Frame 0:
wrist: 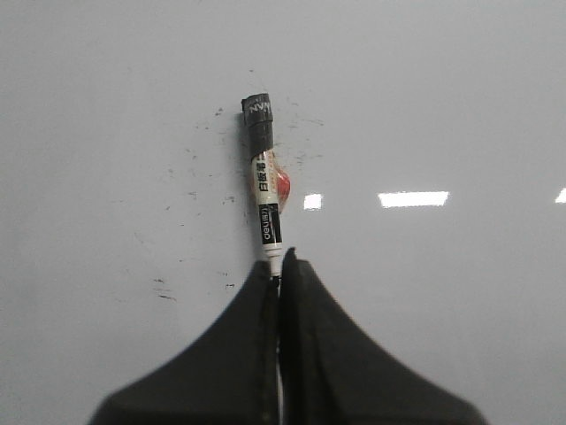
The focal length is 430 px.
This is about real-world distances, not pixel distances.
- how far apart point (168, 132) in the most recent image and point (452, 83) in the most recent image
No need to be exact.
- 9 inches.
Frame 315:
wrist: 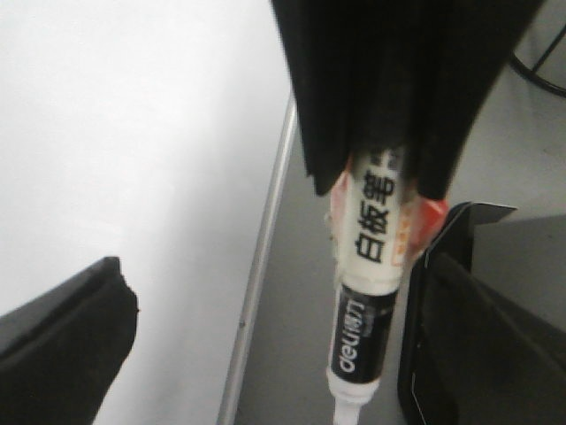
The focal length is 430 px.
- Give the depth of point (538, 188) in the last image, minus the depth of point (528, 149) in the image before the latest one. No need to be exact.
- 32 inches.
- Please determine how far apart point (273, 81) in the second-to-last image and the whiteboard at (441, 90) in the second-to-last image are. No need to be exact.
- 5 inches.
